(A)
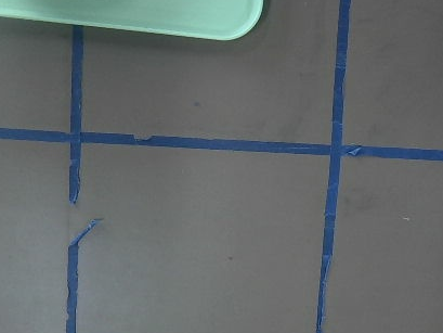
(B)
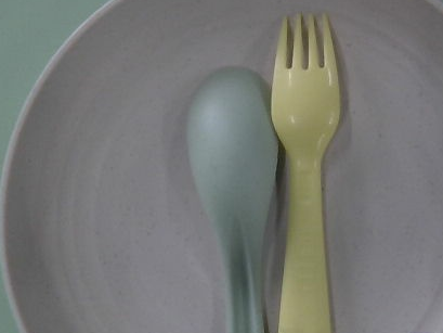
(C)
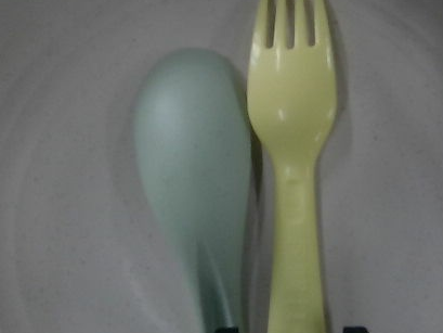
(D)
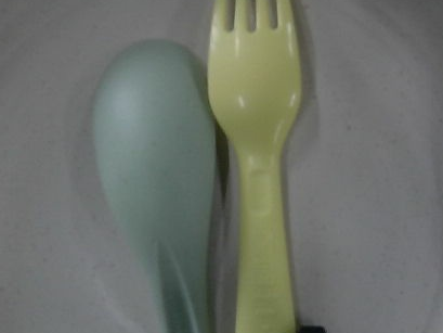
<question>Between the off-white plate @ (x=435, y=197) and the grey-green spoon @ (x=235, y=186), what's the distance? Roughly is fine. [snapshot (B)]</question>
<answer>0.08 m.</answer>
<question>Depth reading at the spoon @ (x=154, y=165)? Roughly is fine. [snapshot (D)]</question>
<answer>0.14 m.</answer>
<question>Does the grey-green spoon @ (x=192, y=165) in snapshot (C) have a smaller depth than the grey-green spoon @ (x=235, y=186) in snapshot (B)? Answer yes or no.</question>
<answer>Yes.</answer>
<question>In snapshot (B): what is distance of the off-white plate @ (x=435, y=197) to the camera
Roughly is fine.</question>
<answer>0.20 m.</answer>
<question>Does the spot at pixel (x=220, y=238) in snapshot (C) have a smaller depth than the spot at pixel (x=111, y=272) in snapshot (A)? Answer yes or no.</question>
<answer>Yes.</answer>
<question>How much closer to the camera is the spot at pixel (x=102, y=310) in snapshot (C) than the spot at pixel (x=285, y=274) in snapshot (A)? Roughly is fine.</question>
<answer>0.31 m.</answer>
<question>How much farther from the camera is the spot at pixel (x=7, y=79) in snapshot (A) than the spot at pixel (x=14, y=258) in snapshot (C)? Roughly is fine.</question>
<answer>0.31 m.</answer>
